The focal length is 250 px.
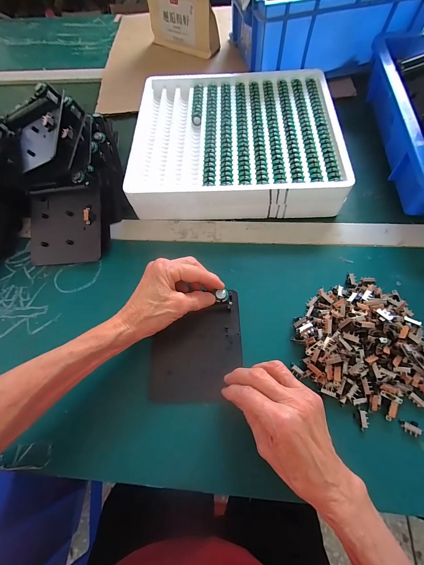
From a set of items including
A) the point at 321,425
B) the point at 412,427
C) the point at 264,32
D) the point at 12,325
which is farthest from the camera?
the point at 264,32

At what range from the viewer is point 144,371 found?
299 millimetres

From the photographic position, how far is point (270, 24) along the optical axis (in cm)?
42.7

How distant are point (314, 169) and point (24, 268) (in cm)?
45.2

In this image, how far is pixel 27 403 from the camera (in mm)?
217

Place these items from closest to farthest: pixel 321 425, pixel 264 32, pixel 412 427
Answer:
1. pixel 321 425
2. pixel 412 427
3. pixel 264 32

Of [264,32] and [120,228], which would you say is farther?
[264,32]

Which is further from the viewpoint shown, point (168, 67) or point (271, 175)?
point (168, 67)

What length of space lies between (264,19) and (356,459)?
0.648 metres

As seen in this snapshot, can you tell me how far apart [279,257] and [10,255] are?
0.409 meters

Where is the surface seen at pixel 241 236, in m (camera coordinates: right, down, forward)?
(0.044, -0.069, 0.373)

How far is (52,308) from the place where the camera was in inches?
13.65

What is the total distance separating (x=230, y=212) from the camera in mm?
381

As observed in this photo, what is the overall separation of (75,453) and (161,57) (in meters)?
0.801

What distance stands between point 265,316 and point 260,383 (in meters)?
0.124

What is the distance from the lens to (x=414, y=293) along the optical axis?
31.6cm

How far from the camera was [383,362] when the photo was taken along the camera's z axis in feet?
0.880

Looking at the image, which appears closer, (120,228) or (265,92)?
(120,228)

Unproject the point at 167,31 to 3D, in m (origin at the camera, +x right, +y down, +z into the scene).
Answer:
(-0.105, -0.592, 0.594)

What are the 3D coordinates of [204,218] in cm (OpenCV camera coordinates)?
(-1.2, -10.0, 39.1)

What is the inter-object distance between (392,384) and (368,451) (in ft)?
0.241

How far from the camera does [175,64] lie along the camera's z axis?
590mm

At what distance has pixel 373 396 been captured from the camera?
0.865 feet
